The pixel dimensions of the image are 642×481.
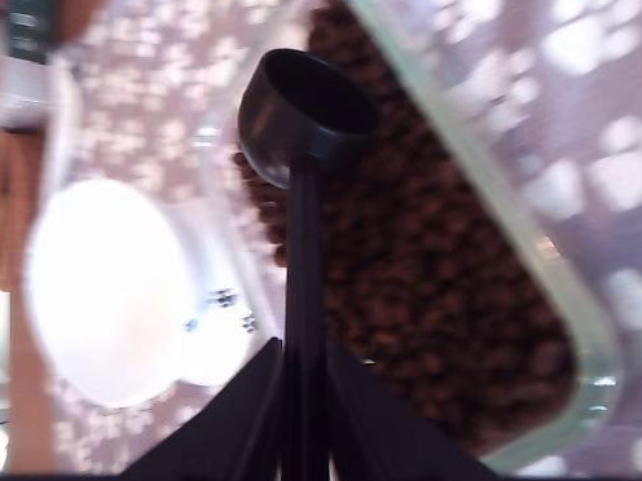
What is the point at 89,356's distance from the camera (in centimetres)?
36.6

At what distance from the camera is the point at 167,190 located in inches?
16.67

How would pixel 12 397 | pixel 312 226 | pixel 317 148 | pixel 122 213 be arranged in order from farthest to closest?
pixel 12 397
pixel 122 213
pixel 317 148
pixel 312 226

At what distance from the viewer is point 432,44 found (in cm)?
25.6

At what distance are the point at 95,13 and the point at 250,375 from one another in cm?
53.2

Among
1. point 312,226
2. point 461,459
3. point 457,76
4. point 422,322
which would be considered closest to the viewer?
point 461,459

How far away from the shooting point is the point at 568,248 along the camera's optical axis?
209 millimetres

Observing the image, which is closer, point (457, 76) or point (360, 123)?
point (360, 123)

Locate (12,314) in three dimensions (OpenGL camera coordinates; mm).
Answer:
(-387, -93, -722)

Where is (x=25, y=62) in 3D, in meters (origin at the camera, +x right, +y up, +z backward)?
(-0.304, 0.183, -0.591)

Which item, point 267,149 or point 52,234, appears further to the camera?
point 52,234

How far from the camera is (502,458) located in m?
0.170

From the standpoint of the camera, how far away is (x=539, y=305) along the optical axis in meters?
0.168

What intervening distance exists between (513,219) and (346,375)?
93 mm

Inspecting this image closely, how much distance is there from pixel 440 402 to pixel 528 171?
91 mm

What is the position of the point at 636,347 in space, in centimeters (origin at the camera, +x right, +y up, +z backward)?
(10.0, -3.4, -19.2)

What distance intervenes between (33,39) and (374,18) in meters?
0.516

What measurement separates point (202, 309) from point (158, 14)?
0.819 ft

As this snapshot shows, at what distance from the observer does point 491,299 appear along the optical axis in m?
0.182

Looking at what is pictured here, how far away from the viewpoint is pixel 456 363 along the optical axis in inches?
7.73

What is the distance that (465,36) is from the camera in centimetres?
24.4

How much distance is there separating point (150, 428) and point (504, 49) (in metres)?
0.354

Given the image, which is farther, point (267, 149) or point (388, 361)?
point (388, 361)
